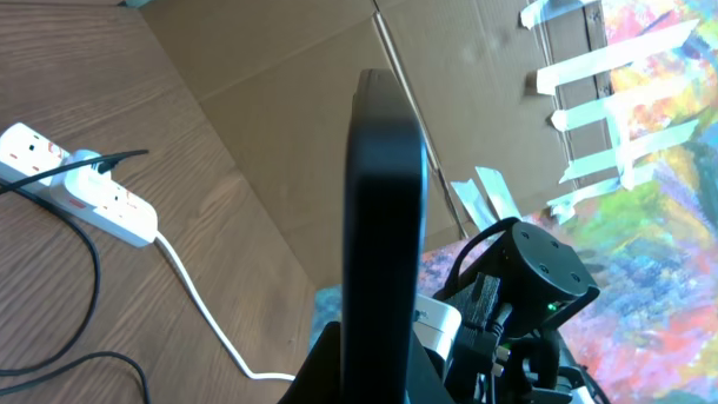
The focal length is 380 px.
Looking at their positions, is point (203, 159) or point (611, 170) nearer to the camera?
point (203, 159)

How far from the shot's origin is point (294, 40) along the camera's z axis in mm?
807

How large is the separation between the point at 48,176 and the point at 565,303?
49.2 centimetres

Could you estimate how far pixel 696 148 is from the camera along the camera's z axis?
3.057 feet

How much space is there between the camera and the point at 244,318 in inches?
27.65

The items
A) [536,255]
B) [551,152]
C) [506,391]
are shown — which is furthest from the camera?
[551,152]

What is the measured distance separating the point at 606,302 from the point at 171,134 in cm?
125.2

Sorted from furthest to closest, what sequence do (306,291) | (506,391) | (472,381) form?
(306,291) → (506,391) → (472,381)

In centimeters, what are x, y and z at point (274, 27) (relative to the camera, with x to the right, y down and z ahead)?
(-17.6, -36.4, 79.5)

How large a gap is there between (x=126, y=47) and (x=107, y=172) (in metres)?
0.360

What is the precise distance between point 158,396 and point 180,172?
382 millimetres

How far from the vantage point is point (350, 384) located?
0.058 meters

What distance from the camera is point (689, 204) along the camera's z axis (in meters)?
1.000

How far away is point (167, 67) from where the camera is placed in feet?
2.603

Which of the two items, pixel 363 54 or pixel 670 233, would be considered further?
pixel 670 233

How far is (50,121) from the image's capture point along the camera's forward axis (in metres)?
0.472

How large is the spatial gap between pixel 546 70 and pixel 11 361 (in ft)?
3.219

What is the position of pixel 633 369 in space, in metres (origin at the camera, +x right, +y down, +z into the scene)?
(0.916, 0.558, 1.273)

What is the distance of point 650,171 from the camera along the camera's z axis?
95.7cm

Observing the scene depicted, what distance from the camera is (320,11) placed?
0.782m

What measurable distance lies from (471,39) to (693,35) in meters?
0.471

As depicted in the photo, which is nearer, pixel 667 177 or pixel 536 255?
pixel 536 255

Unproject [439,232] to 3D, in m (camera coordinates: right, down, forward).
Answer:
(0.214, 0.082, 1.025)
